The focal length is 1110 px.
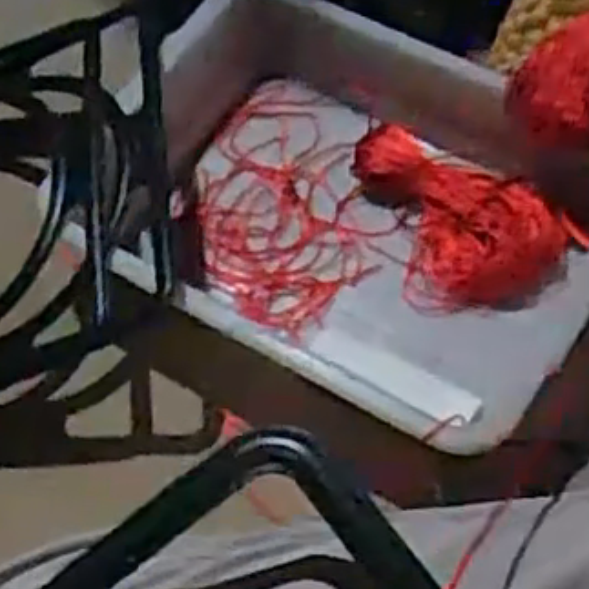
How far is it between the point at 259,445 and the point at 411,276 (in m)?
0.538

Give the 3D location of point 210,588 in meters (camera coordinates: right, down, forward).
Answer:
(-0.030, 0.106, 0.397)

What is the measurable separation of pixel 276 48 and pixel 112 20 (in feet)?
0.483

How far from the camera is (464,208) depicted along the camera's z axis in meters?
0.895

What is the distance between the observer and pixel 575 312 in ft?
2.764

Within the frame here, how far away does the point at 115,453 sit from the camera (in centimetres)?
86.7

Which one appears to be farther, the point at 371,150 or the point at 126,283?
the point at 371,150

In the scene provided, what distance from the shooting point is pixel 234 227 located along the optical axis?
953 mm

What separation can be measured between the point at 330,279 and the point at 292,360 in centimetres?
13.4

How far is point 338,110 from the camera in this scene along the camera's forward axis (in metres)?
0.998

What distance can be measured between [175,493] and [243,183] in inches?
24.40

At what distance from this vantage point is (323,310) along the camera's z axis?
899 millimetres

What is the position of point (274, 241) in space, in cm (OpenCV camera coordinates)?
(-1.6, -4.5, 94.2)

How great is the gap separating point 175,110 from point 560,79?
1.126ft

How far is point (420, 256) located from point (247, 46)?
0.238 meters

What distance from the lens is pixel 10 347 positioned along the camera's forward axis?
892 millimetres

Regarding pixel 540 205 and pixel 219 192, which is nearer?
pixel 540 205

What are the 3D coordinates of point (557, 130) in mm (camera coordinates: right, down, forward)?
(206, -128, 859)

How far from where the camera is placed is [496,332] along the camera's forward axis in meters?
0.859

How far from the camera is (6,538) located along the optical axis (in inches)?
34.33
